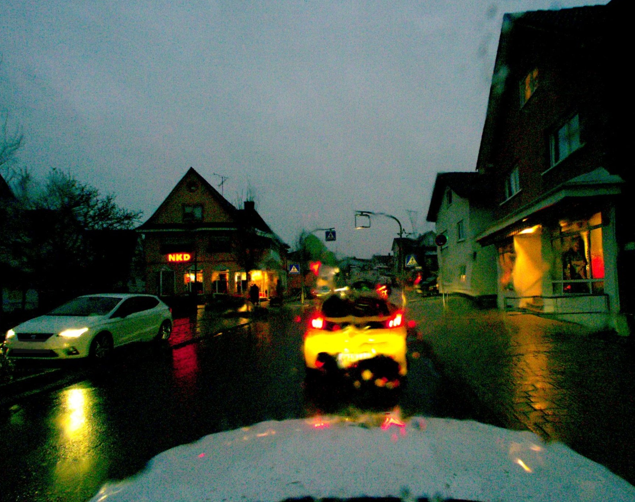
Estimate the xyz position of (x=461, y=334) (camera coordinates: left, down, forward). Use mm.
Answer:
(-3903, 2198, 9054)

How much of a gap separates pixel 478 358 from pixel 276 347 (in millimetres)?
4706

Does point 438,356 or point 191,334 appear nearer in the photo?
point 438,356

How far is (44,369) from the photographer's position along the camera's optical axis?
6958 mm

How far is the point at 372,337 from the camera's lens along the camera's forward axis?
5.30 m

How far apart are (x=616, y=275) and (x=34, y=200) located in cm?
1958

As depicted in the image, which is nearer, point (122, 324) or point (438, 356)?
point (438, 356)

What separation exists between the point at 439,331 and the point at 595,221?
4.89 meters

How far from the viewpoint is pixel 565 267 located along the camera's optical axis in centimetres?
1048

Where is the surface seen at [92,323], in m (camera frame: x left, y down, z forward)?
(4.83, 1.58, 8.32)

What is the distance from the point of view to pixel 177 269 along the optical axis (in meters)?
36.0

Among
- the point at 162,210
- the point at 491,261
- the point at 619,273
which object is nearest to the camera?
the point at 619,273

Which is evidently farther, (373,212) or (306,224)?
(306,224)

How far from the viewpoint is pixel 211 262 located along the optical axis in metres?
36.1

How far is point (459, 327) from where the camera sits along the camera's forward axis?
1031cm

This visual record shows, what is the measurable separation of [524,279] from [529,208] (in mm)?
4203

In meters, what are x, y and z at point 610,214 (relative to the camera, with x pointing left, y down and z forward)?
(-6.94, -0.89, 7.71)

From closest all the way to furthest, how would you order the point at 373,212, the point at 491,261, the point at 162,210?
1. the point at 491,261
2. the point at 373,212
3. the point at 162,210

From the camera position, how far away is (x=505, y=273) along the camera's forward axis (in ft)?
49.2

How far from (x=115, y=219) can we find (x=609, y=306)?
18304 mm

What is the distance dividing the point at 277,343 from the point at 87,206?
1380 centimetres

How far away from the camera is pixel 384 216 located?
2206 cm

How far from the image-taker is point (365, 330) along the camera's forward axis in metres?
5.31
